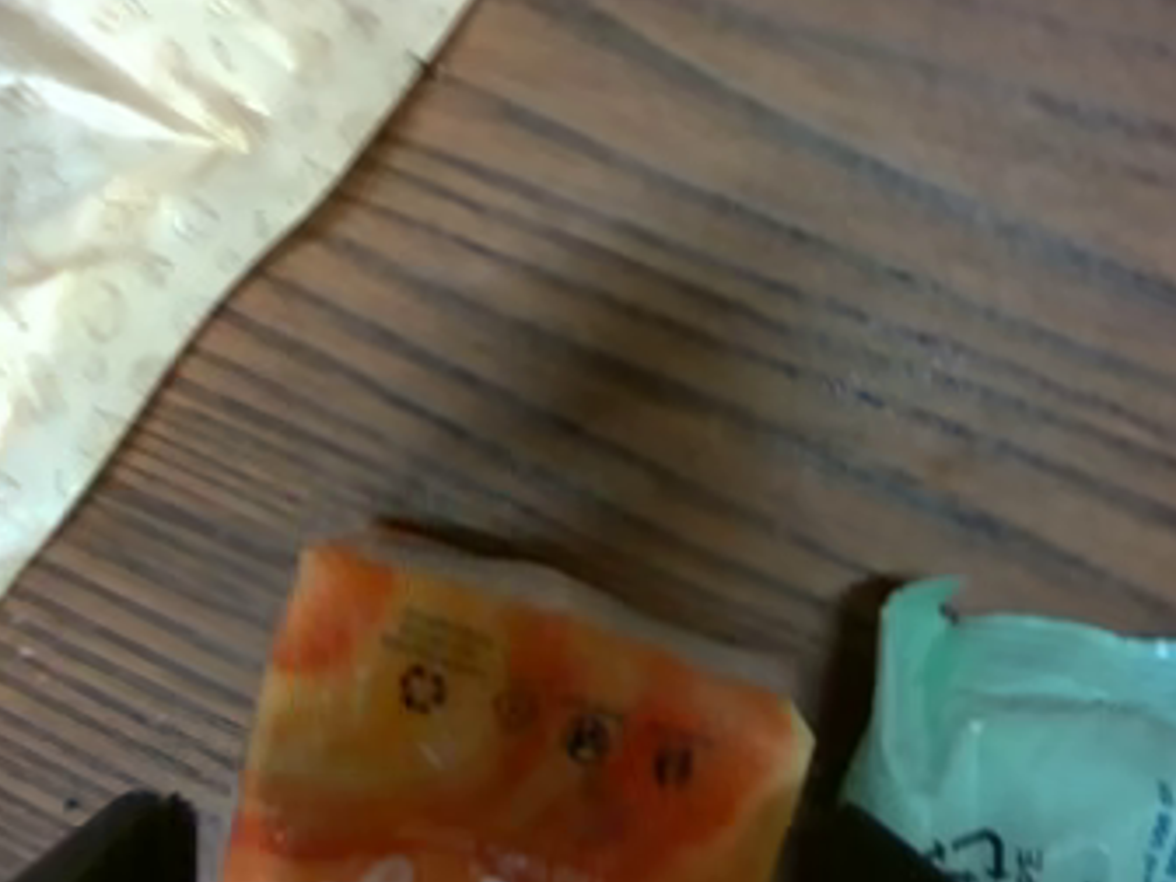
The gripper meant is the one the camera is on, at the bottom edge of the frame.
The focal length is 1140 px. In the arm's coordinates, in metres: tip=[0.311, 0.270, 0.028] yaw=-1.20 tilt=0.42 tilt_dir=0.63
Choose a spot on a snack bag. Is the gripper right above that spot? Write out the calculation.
Snack bag: pixel (523, 785)
Going straight down, the gripper lands at: (512, 812)
Gap right in the picture: about 0.001 m
Gap up in the picture: about 0.003 m
Picture right, in the arm's axes = (cos(yaw), sin(yaw)) = (cos(-1.20), sin(-1.20)) = (0.362, -0.932)
Picture up, in the arm's axes = (-sin(yaw), cos(yaw)) = (0.932, 0.362)
Move = gap right * picture right + gap up * picture up = 0.001 * (0.362, -0.932) + 0.003 * (0.932, 0.362) = (0.003, 0.000) m
Goal = tip + move = (0.311, 0.270) + (0.003, 0.000) = (0.314, 0.270) m
Length of the move = sqrt(0.003^2 + 0.000^2) = 0.003 m
Lined up (within 0.02 m)? 0.003 < 0.02, so yes
